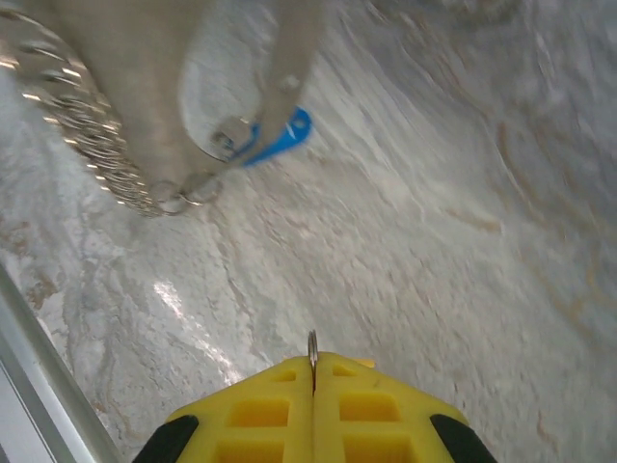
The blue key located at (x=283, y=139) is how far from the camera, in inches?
7.8 inches
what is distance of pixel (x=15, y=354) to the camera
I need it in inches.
8.0 inches
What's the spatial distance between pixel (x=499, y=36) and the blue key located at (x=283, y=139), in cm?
12.1 centimeters
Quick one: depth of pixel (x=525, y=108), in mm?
177 millimeters
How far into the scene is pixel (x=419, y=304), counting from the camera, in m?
0.167 meters
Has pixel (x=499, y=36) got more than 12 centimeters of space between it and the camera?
yes
